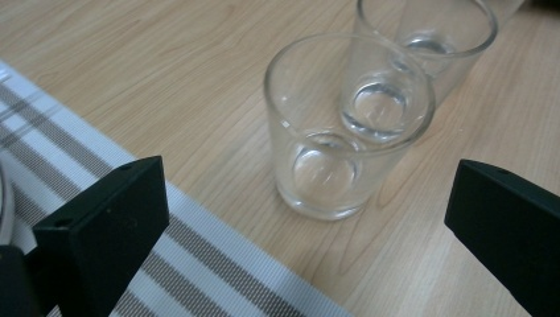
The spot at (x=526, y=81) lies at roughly 24.3 cm from the camera.
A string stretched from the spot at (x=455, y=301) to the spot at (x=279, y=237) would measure 10.4 cm.
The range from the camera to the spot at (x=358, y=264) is 16.7 cm.
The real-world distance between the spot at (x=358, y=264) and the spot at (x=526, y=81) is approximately 22.2 cm.
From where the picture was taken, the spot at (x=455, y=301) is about 15.7 cm away.
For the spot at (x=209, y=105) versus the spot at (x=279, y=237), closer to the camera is the spot at (x=279, y=237).
